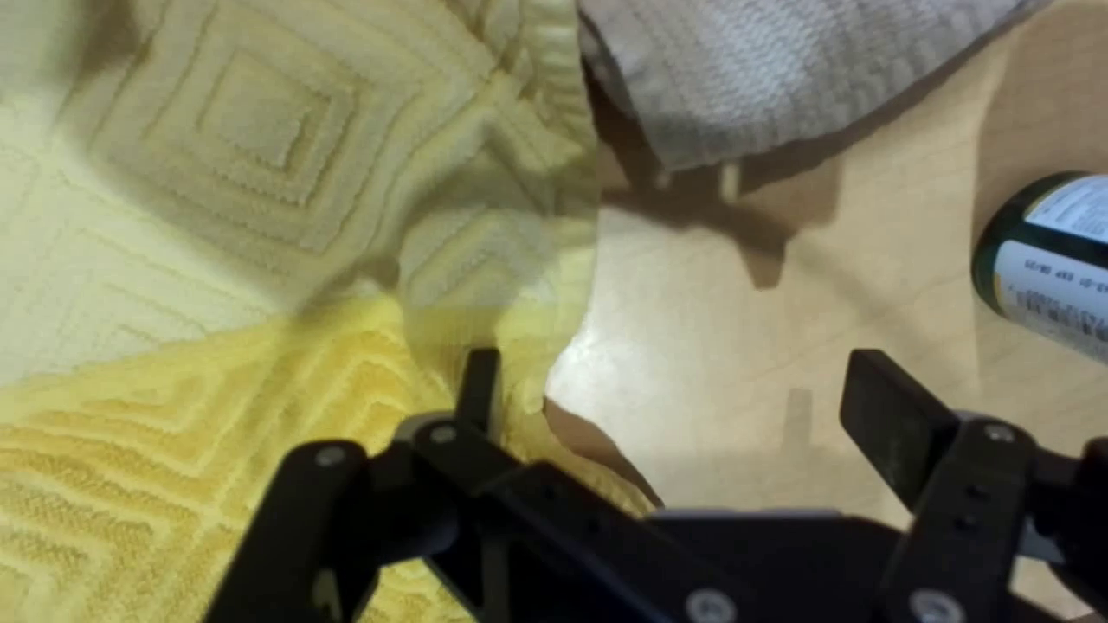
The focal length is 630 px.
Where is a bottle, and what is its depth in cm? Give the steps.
Location: (1048, 260)
Endpoints: (1039, 179), (1039, 332)
Size in pixels = 332 − 179 = 153 px
Actual size ≈ 4.6 cm
Depth = focal length × actual size ÷ size in pixels = 630 × 4.6 ÷ 153 = 18.9 cm
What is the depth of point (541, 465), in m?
0.10
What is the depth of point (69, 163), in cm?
14.1
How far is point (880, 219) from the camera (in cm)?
19.3
